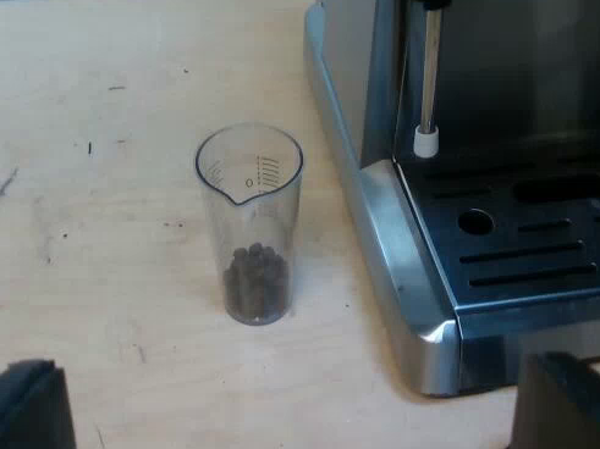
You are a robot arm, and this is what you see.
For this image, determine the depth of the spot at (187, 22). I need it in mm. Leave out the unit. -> 622
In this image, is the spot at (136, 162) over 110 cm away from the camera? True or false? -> False.
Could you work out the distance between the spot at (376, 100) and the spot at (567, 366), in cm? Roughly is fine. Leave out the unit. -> 31
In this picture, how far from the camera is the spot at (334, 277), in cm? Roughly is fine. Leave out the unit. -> 44
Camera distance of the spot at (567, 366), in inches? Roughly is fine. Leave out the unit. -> 4
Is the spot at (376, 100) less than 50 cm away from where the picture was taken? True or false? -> True.
